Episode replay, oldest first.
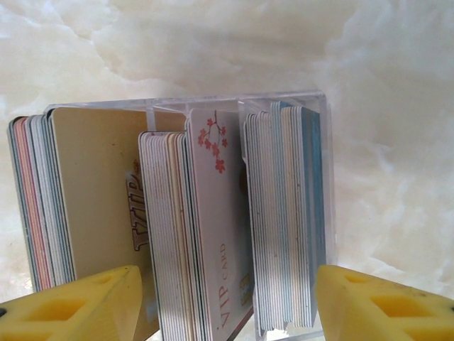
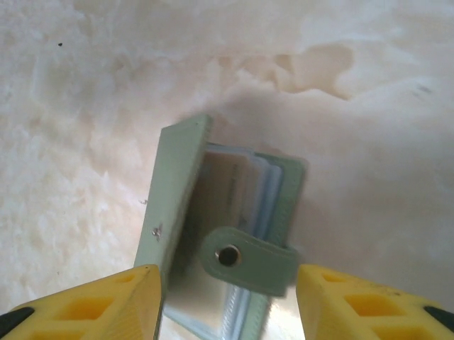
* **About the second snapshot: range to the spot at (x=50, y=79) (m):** 0.26
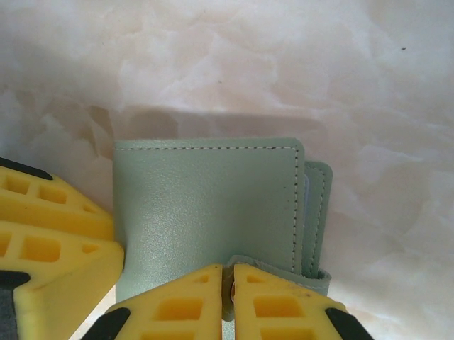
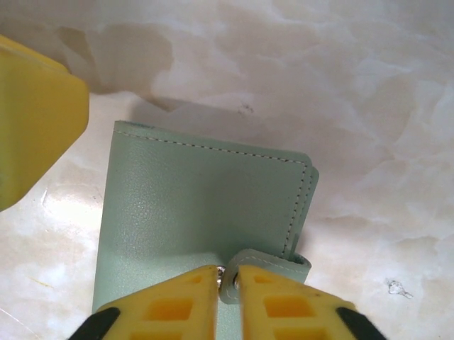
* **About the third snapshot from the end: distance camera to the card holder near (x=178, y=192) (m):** 0.11
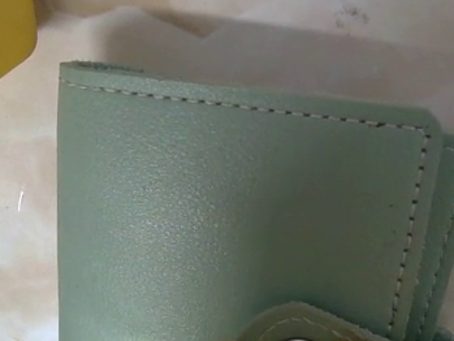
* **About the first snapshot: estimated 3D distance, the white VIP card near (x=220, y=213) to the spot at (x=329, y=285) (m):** 0.04
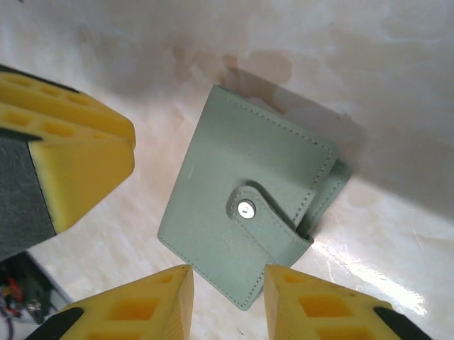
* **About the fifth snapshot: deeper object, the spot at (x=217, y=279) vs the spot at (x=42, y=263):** spot at (x=42, y=263)
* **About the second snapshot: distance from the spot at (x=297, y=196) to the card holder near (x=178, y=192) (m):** 0.06
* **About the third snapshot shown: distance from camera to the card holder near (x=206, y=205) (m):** 0.10
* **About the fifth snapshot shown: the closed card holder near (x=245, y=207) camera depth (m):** 0.09
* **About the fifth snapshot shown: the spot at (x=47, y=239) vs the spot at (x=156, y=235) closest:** spot at (x=156, y=235)
